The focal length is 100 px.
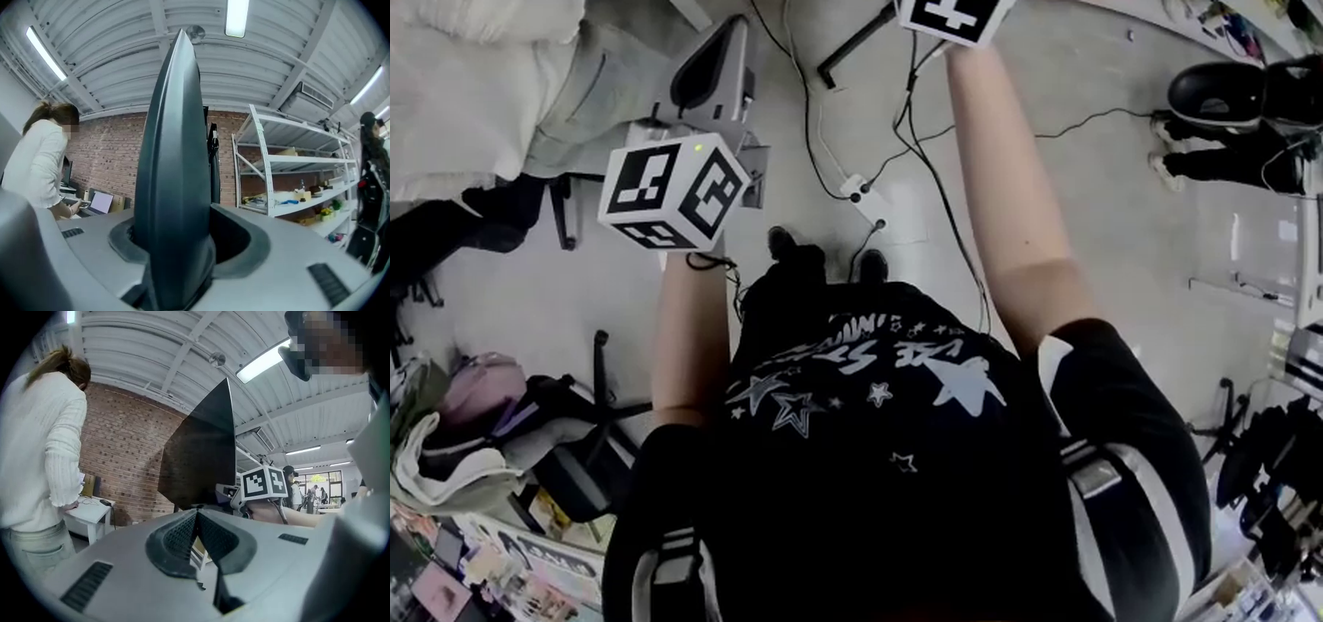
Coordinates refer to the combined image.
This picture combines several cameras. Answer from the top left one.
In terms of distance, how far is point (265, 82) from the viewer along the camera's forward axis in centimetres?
135.9

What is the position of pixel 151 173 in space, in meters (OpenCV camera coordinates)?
(-0.028, 0.011, 0.060)

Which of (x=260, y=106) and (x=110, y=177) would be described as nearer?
(x=110, y=177)

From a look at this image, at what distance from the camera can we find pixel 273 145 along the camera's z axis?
1394mm

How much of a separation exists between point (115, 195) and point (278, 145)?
8.019 ft

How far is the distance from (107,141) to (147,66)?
150.0cm

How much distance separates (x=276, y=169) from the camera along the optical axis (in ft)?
3.680

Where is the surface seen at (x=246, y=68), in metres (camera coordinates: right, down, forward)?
(0.826, -1.352, 1.201)

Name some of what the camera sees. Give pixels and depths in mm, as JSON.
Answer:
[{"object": "screen", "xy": [102, 202], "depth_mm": 843}]

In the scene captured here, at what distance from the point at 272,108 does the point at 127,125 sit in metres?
2.854

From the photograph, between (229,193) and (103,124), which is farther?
(103,124)

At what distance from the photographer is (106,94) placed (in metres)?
1.546

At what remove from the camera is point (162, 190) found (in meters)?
0.059

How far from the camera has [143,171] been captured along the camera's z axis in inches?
2.46

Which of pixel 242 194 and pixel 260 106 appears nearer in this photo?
pixel 242 194

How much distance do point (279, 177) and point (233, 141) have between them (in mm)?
911

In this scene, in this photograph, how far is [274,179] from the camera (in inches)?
50.15

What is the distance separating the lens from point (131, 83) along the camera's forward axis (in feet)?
4.748
